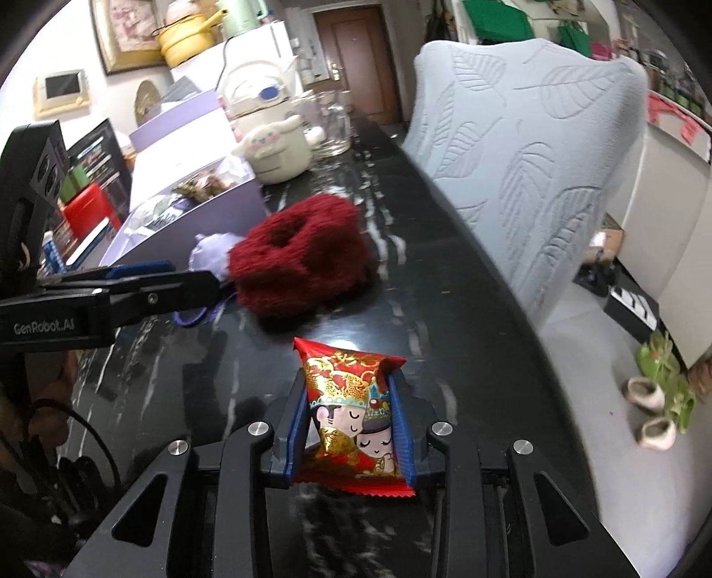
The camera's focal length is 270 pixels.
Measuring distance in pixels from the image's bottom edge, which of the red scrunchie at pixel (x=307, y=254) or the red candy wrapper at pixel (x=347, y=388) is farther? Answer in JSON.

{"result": "the red scrunchie"}

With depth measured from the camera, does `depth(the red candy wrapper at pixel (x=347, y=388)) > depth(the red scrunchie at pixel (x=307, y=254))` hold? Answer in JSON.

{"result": "no"}

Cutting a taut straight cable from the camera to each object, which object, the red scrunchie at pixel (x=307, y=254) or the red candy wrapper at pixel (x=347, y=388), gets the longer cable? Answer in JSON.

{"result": "the red scrunchie"}

